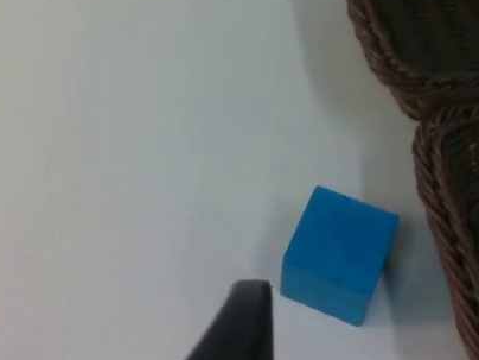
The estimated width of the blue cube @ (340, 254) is 50 millimeters.
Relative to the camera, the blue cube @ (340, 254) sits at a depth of 379 millimeters.
